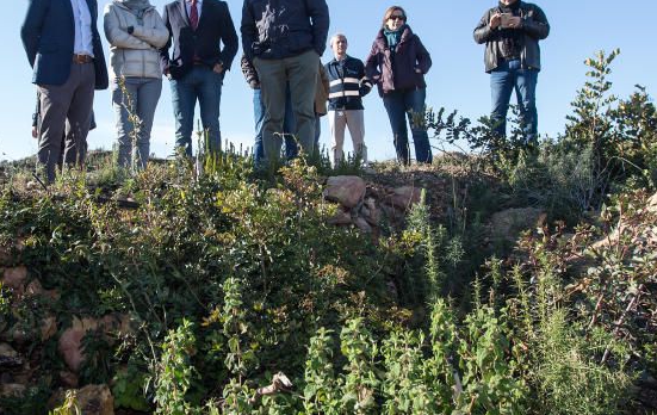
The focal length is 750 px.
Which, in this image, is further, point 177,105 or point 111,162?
point 177,105

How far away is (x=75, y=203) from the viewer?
4035 millimetres

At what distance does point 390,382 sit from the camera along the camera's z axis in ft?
8.47

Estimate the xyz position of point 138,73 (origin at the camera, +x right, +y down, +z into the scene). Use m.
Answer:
(-1.56, -1.10, 6.24)

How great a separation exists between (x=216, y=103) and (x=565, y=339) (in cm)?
455

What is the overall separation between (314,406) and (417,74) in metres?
6.16

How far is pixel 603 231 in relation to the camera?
411 centimetres

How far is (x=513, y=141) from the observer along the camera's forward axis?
6.58 meters

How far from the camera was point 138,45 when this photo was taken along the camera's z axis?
6264mm

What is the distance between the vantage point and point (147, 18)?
250 inches

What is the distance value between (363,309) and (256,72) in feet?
13.0

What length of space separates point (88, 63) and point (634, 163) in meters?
4.43

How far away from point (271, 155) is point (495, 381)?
3.77 m

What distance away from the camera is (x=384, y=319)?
11.8 feet

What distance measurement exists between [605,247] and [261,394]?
193 cm

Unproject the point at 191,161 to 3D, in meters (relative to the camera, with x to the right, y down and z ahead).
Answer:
(-0.87, -0.29, 4.78)

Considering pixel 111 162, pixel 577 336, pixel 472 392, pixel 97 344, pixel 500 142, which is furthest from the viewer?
pixel 500 142

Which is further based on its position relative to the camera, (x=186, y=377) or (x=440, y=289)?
(x=440, y=289)

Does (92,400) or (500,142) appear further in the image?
(500,142)

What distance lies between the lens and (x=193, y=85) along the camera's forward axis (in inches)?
263

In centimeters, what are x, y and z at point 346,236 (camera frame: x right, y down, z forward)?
(10, 16, 411)

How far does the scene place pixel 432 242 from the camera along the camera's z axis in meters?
4.18

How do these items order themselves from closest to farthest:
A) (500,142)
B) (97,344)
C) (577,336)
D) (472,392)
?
(472,392) < (577,336) < (97,344) < (500,142)
